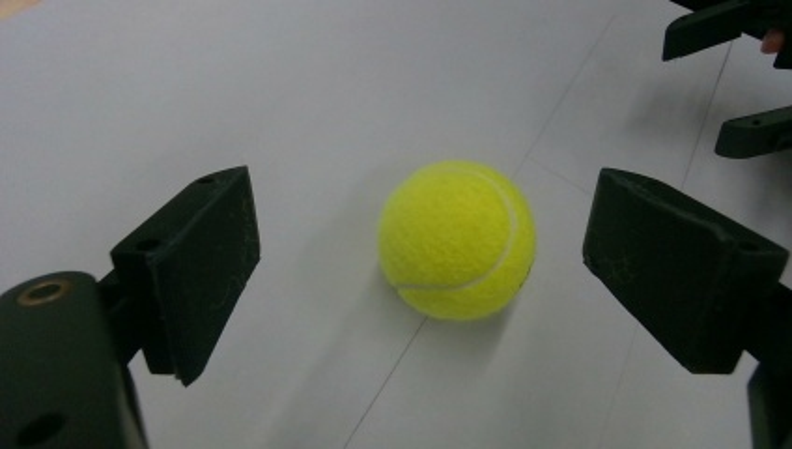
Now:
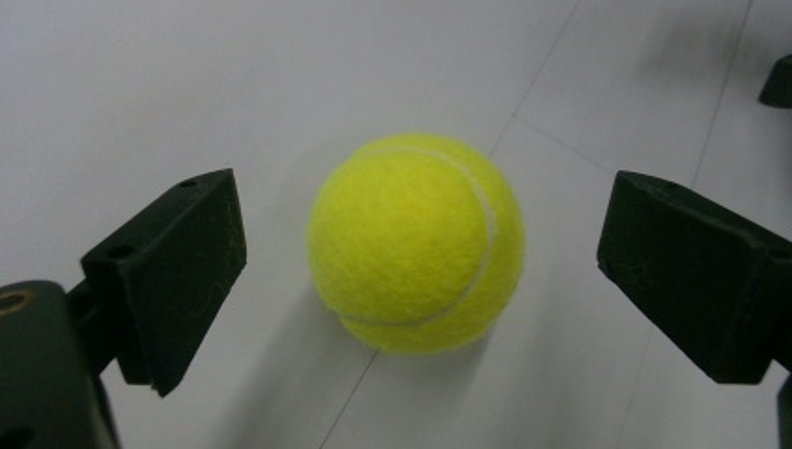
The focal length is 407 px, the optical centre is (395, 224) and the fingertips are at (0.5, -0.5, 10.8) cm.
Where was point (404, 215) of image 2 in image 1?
[455, 210]
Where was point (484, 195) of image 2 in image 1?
[509, 202]
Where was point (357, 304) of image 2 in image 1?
[419, 272]
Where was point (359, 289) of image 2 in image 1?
[422, 260]
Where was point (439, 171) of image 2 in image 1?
[479, 183]
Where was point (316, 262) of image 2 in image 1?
[389, 244]
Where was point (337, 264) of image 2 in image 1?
[405, 244]
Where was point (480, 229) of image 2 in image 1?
[506, 223]
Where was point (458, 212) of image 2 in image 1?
[491, 210]
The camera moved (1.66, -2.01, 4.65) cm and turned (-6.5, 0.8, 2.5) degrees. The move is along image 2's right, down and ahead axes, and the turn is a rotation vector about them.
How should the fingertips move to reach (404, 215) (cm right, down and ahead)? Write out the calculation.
Same point in image 1: (455, 210)
Lens distortion: small
With the camera's turn undone = (455, 210) rotated by (6.5, -0.8, -2.5) degrees = (448, 161)
Parallax in y = 161 - 215 = -54 px
Pixels from centre = 161 - 224 = -63 px
Depth = (focal length * move down - pixels from centre * move ahead) / parallax = (407 * (-2.01) - (-63) * 4.65) / (-54) = (-818.07 - (-292.95)) / (-54) = -525.12 / (-54) = 9.7 cm
Right of the camera = (x - centre x) * depth / focal length = (404 - 395) * 9.7 / 407 = 0.2 cm
Down from the camera = (y - centre y) * depth / focal length = (215 - 224) * 9.7 / 407 = -0.2 cm
From the fingertips = (right, down, depth) - fingertips = (0.2, -0.2, 9.7) - (0.5, -0.5, 10.8) = (-0.3, 0.3, -1.1) cm
Between the fingers? yes
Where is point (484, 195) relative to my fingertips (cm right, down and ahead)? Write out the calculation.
Same point in image 1: (509, 202)
Lens distortion: small
With the camera's turn undone = (509, 202) rotated by (6.5, -0.8, -2.5) degrees = (502, 150)
Parallax in y = 150 - 195 = -45 px
Pixels from centre = 150 - 224 = -74 px
Depth = (focal length * move down - pixels from centre * move ahead) / parallax = (407 * (-2.01) - (-74) * 4.65) / (-45) = (-818.07 - (-344.1)) / (-45) = -473.97 / (-45) = 10.5 cm
Right of the camera = (x - centre x) * depth / focal length = (484 - 395) * 10.5 / 407 = 2.3 cm
Down from the camera = (y - centre y) * depth / focal length = (195 - 224) * 10.5 / 407 = -0.7 cm
From the fingertips = (right, down, depth) - fingertips = (2.3, -0.7, 10.5) - (0.5, -0.5, 10.8) = (1.8, -0.2, -0.3) cm
Between the fingers? yes
